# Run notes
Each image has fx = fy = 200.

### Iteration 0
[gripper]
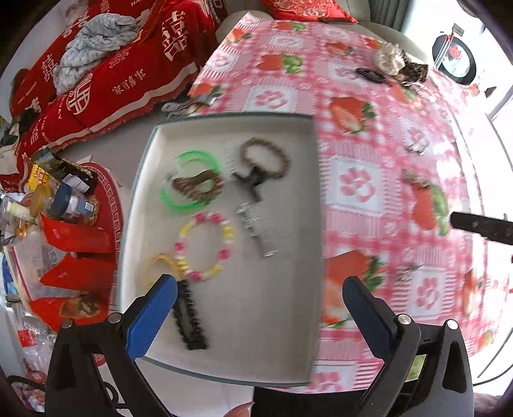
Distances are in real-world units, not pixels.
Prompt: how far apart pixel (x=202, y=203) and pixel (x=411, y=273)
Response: 26.5cm

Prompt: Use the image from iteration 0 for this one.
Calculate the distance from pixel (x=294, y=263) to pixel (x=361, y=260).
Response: 7.6cm


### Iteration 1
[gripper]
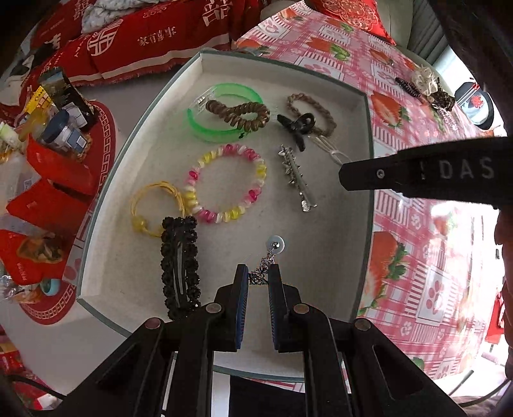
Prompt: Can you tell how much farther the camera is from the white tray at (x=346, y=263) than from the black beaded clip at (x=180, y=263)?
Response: 2.0cm

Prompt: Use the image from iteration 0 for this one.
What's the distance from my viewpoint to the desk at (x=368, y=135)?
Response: 23.3cm

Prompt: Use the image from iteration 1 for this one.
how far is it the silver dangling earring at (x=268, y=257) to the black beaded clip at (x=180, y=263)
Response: 6.5cm

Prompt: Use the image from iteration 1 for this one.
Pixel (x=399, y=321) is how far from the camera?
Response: 15.5cm

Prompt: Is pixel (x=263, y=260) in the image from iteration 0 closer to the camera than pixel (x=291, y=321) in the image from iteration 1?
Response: no

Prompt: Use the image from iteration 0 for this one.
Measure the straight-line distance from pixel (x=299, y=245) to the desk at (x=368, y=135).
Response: 19.0cm

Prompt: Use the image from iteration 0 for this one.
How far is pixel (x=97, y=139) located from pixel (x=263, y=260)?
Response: 152.3cm

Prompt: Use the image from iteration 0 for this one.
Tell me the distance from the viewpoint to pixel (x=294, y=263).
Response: 19.5cm

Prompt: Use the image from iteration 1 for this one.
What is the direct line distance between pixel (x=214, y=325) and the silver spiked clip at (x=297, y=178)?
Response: 13.2cm

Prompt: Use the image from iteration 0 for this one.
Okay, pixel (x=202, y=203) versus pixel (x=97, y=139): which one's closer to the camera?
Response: pixel (x=202, y=203)

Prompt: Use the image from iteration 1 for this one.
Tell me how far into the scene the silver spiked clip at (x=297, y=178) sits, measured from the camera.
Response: 16.4cm

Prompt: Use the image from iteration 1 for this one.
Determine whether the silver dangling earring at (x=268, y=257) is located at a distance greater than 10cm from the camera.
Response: yes

